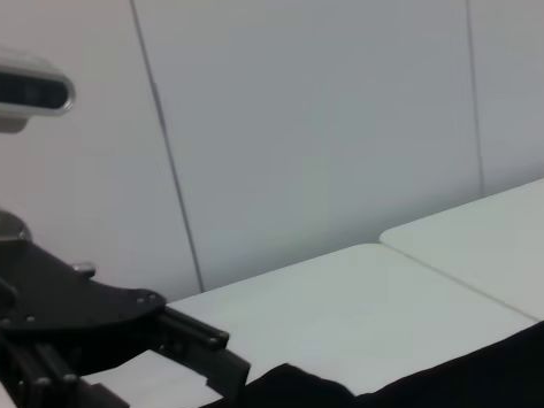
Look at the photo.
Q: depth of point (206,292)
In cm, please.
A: 74.4 centimeters.
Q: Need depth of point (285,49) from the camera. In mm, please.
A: 759 millimeters.
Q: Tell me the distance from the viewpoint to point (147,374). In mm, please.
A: 598 millimeters.
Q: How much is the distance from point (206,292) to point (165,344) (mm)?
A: 379 millimeters.
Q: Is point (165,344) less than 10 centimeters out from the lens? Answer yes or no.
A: No.
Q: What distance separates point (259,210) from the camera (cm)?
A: 78.9 centimeters.
